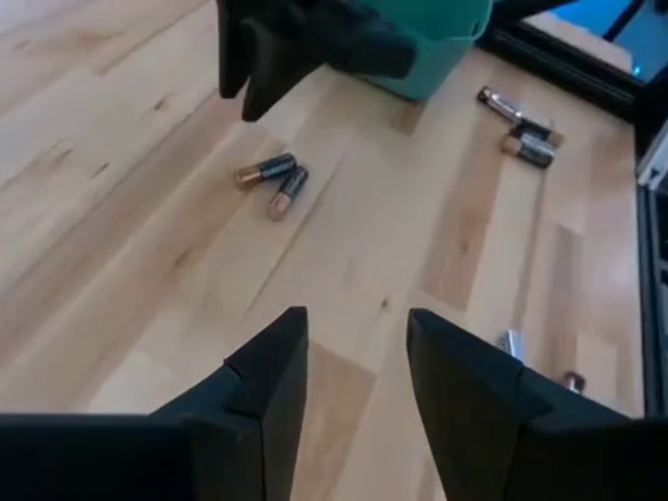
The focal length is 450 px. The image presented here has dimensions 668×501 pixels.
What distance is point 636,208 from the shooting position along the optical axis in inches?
17.96

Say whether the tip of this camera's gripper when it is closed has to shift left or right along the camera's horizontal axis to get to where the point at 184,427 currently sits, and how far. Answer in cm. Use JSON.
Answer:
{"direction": "left", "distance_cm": 1.8}

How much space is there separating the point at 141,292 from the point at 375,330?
0.147 meters

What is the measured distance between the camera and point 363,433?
0.838 ft

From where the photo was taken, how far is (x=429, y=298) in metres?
0.322

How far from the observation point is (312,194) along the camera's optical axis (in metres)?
0.345

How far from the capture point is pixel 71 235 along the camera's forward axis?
27.2 cm

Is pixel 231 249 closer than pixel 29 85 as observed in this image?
Yes

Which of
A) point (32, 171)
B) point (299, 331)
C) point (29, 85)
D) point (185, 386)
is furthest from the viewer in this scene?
point (29, 85)

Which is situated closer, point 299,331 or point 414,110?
point 299,331

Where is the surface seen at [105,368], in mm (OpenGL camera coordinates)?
(-123, -63, -236)

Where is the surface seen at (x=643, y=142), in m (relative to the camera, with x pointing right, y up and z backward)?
(0.360, 0.126, -0.535)

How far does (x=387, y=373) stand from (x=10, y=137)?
0.299 m

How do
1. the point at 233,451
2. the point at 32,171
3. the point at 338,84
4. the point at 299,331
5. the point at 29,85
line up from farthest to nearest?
the point at 338,84 > the point at 29,85 > the point at 32,171 > the point at 299,331 > the point at 233,451

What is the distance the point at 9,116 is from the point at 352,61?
0.256 metres

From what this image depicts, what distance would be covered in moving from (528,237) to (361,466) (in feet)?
0.797

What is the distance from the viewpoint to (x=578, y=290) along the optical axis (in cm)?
36.8

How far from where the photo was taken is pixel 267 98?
0.283 meters

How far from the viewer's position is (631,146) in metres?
0.521

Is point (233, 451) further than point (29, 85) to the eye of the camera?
No

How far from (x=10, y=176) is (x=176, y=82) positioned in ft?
0.494

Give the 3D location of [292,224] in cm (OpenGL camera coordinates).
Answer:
(-3.0, 1.8, -32.5)

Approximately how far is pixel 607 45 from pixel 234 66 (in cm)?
63.3

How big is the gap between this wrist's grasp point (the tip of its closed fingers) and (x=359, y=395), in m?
0.172

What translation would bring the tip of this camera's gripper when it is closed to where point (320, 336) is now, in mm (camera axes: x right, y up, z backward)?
(-15, -33, -172)

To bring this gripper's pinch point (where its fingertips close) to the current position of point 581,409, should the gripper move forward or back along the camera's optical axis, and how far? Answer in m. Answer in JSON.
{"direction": "back", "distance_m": 0.048}

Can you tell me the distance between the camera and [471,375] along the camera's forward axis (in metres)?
0.072
